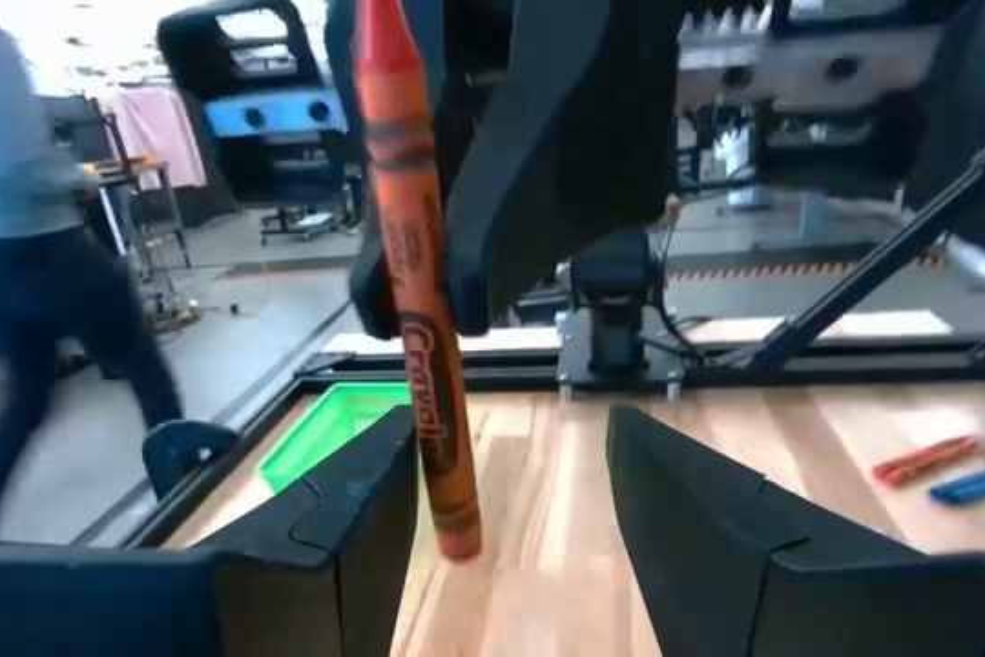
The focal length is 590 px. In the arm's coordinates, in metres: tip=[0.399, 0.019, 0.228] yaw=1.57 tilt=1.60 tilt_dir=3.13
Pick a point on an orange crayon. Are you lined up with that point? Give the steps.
Orange crayon: pixel (414, 291)
Where the gripper would land if it went straight down: (522, 436)
Error right in the picture ≈ -0.012 m
Error up in the picture ≈ -0.018 m, ignoring height (the point only appears above the landing spot because of the viewpoint)
Picture right, in the arm's axes = (cos(yaw), sin(yaw)) = (cos(1.57), sin(1.57)) = (0.001, 1.000)
Picture up, in the arm's axes = (-sin(yaw), cos(yaw)) = (-1.000, 0.001)
Move = error right × picture right + error up × picture up = -0.012 × (0.001, 1.000) + (-0.018) × (-1.000, 0.001) = (0.018, -0.012) m
Target = tip + move = (0.399, 0.019) + (0.018, -0.012) = (0.417, 0.007) m
Length of the move = √(0.018² + (-0.012)²) = 0.022 m
Lined up (within 0.02 m)? 0.022 ≥ 0.02, so no
